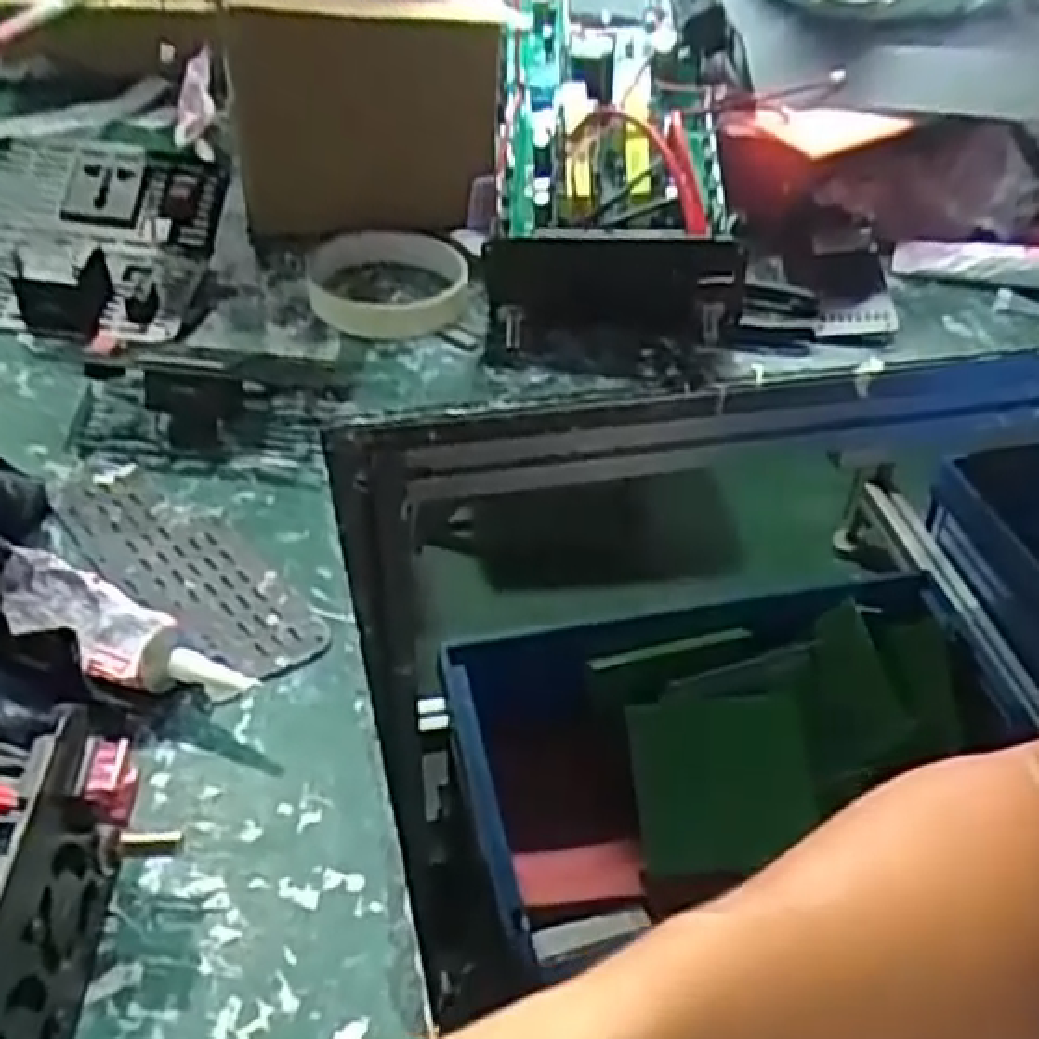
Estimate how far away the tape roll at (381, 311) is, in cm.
62.6
